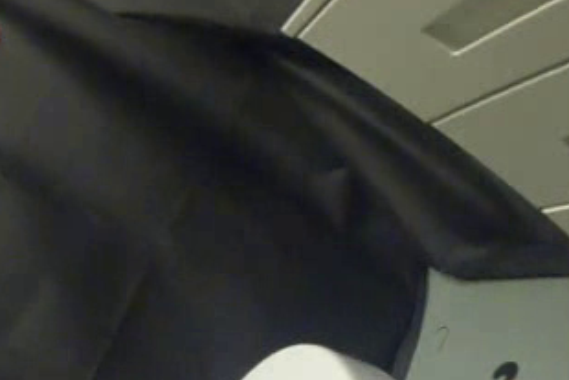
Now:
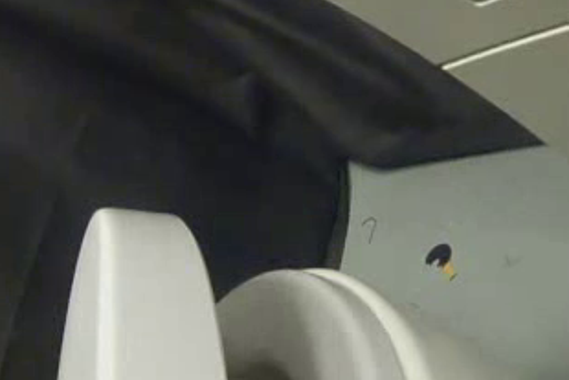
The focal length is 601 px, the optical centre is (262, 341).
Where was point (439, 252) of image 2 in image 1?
[506, 369]
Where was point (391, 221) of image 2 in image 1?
[463, 332]
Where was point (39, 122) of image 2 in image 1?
[144, 189]
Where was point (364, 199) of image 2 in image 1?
[439, 307]
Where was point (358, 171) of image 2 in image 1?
[437, 279]
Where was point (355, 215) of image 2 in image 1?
[428, 323]
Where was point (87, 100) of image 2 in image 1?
[192, 174]
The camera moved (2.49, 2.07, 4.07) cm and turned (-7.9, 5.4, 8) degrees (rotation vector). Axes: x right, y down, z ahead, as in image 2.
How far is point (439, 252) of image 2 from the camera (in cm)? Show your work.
Same point in image 1: (506, 369)
Lens distortion: too large to triangulate
Estimated depth ~ 81.8 cm
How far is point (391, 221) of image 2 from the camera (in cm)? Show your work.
Same point in image 1: (463, 332)
Lens distortion: too large to triangulate
Estimated depth ~ 94.0 cm
